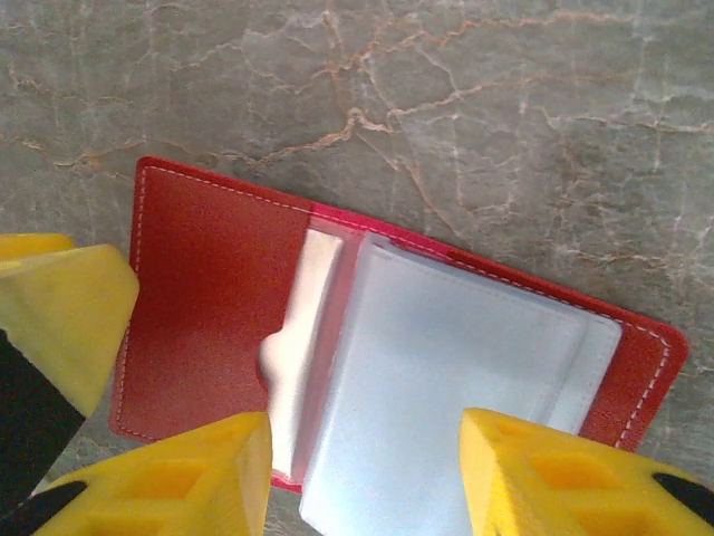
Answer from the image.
- How much further away from here is pixel 375,242 than pixel 636,478?
1) 6 centimetres 2) 4 centimetres
- 1) 6 centimetres
- How much further away from here is pixel 162,363 than pixel 422,246?
1) 6 centimetres 2) 4 centimetres 3) 2 centimetres
- 2) 4 centimetres
- How much further away from here is pixel 175,259 than pixel 598,384?
1) 16 centimetres 2) 9 centimetres 3) 5 centimetres
- 3) 5 centimetres
- How much is the distance from pixel 375,242 to pixel 162,363?
1) 5 centimetres 2) 10 centimetres
- 2) 10 centimetres
- Kindly provide the distance between pixel 636,478 and pixel 598,384.
1) 10 centimetres 2) 5 centimetres
- 2) 5 centimetres
- how far pixel 175,259 from pixel 422,246
1) 17 centimetres 2) 9 centimetres 3) 33 centimetres 4) 64 centimetres
- 2) 9 centimetres
